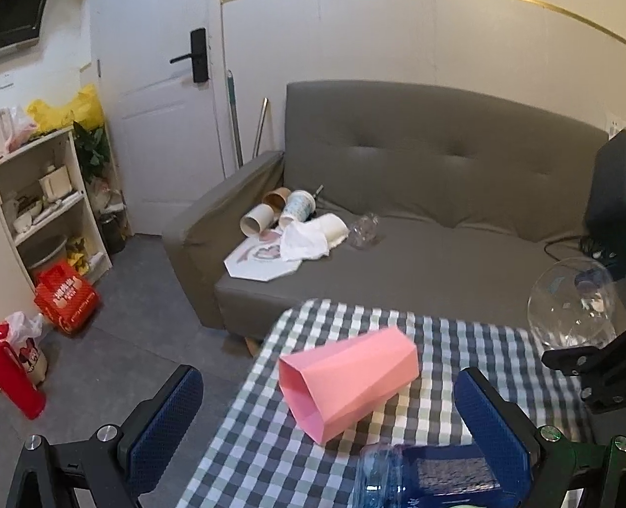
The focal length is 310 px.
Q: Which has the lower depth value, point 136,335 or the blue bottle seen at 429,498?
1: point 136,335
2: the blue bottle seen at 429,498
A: 2
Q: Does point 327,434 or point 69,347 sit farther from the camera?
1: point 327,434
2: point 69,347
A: 2
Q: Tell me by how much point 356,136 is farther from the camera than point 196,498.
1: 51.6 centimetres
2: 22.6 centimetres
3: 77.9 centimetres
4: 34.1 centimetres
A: 3
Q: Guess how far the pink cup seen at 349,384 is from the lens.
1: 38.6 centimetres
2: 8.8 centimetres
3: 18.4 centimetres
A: 3
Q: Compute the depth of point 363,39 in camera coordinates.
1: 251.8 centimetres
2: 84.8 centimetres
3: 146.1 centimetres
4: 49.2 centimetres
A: 2
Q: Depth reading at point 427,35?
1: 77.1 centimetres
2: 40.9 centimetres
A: 1
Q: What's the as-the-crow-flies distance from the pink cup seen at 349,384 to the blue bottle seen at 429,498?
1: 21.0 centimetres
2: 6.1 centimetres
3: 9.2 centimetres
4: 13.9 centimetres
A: 3
